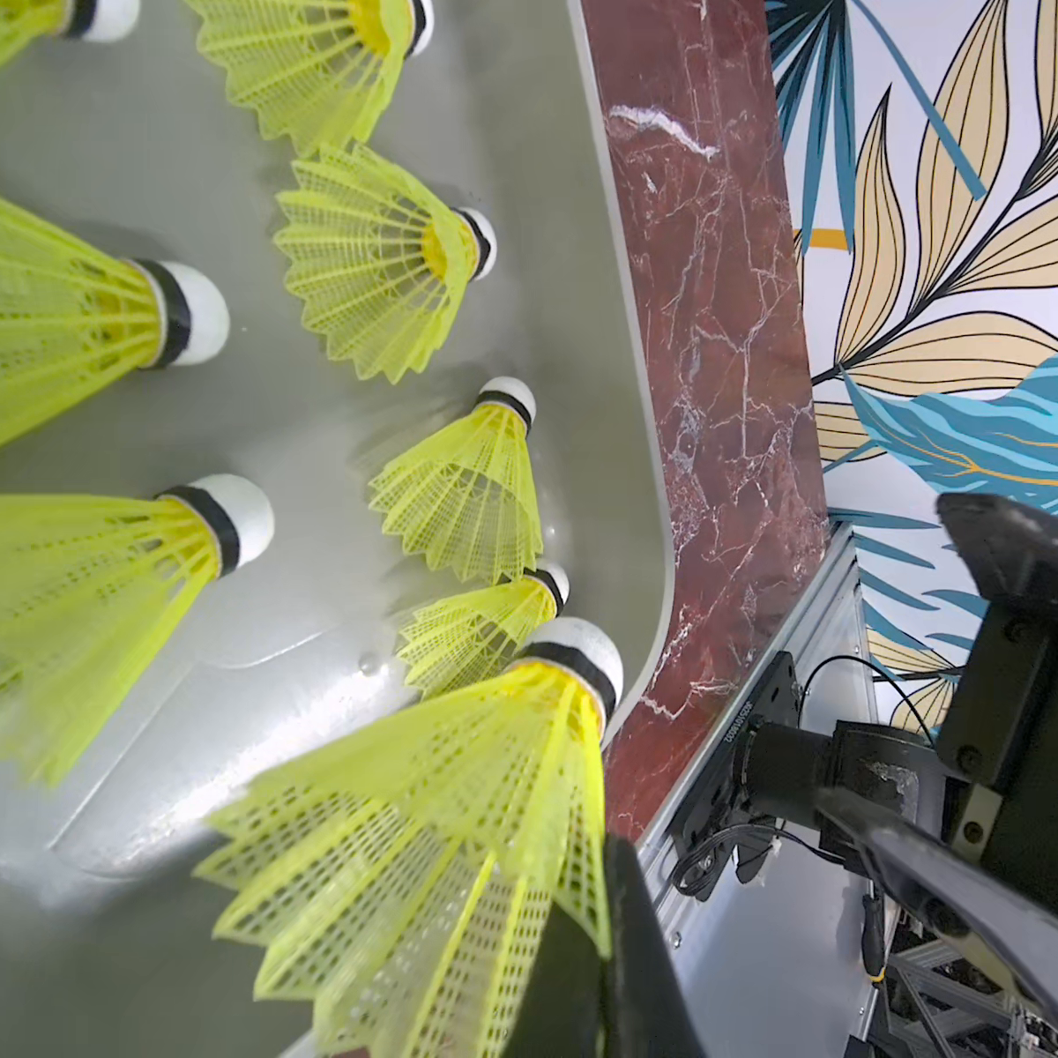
Q1. Could you tell me the width of the stray shuttlecock seen at (383, 251)? A rough figure will do.
A1. 7 centimeters

Q2. The stray shuttlecock seen at (383, 251) is how far from the camera? A rough figure will do.
A2. 22 centimeters

